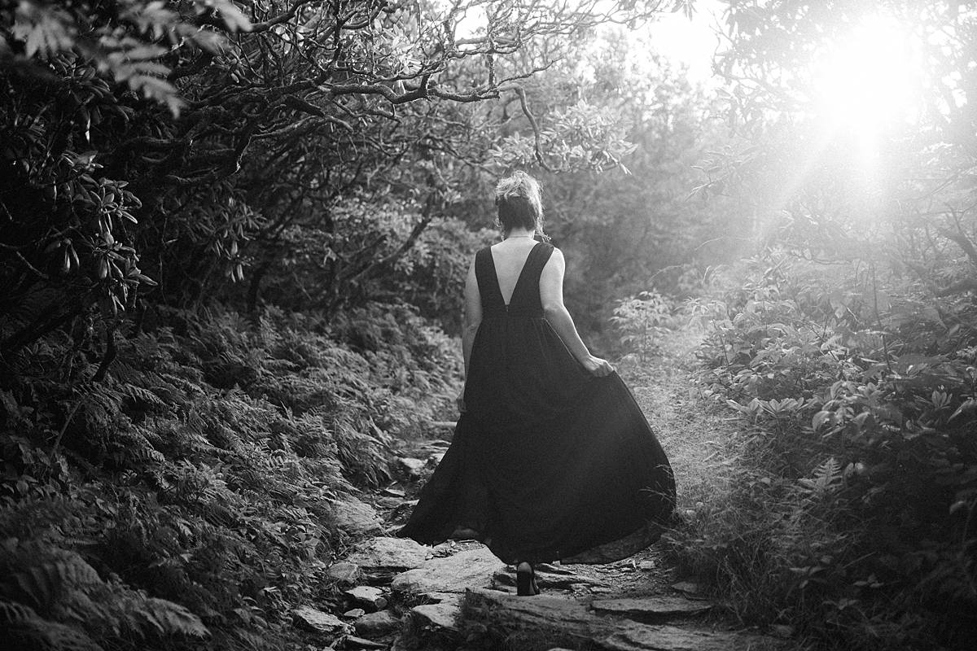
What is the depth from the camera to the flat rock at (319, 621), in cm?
442.6
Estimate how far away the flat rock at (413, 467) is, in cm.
789.5
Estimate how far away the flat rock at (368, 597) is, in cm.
483.8
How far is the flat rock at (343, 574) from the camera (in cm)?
518.0
